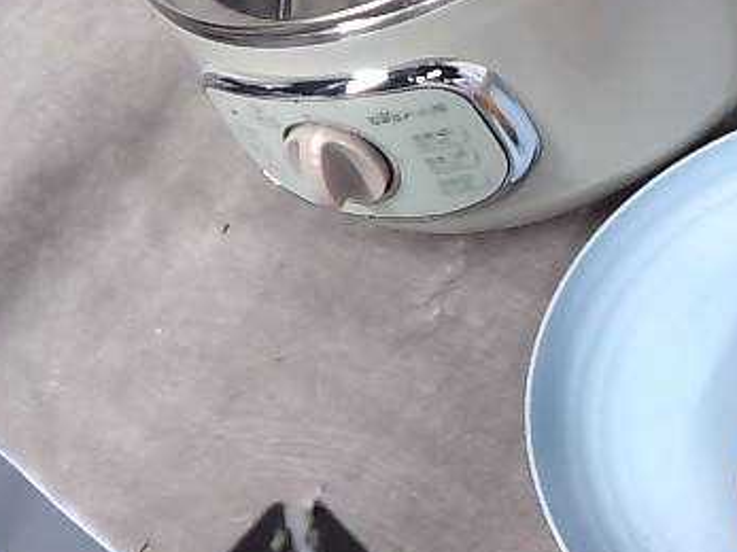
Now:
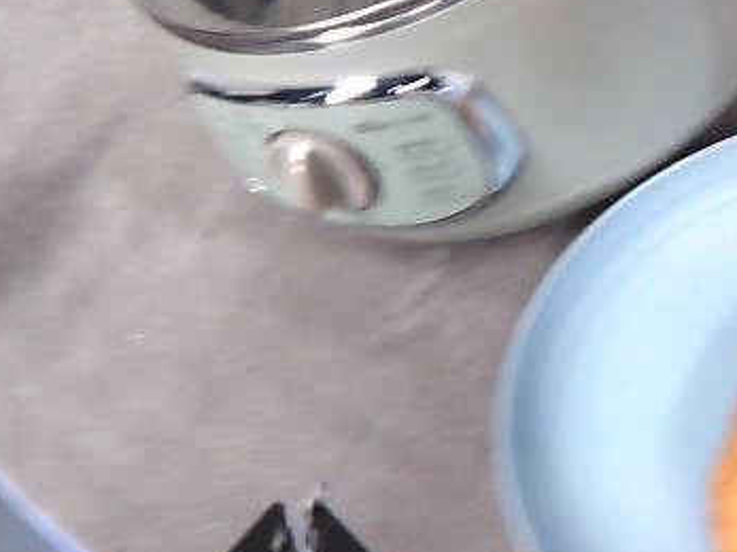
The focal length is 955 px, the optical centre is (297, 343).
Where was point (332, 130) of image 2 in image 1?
[347, 122]
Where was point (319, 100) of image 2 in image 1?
[334, 92]
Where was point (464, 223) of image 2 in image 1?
[482, 214]
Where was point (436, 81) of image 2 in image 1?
[451, 72]
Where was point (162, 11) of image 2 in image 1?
[175, 6]
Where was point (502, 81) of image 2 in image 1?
[518, 71]
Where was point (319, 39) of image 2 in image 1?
[333, 31]
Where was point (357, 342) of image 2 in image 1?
[380, 334]
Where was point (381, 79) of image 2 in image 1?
[396, 70]
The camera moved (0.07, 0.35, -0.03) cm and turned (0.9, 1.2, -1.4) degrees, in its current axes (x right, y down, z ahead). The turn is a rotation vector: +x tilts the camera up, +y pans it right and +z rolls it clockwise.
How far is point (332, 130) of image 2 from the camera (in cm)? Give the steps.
Match in image 1: (347, 122)
Lens distortion: small
Without the rotation = (347, 122) rotated by (-0.9, -1.2, 1.4) degrees = (332, 139)
Shift in y = 139 − 130 = 9 px, too small to triangulate
Estimated depth ≈ 30.9 cm
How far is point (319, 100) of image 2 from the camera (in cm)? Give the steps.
Match in image 1: (334, 92)
Lens distortion: small
Without the rotation = (334, 92) rotated by (-0.9, -1.2, 1.4) degrees = (320, 109)
Shift in y = 109 − 100 = 9 px, too small to triangulate
Estimated depth ≈ 30.2 cm
